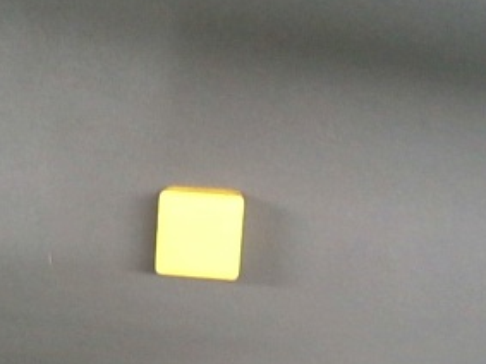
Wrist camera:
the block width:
48 mm.
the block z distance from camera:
391 mm.
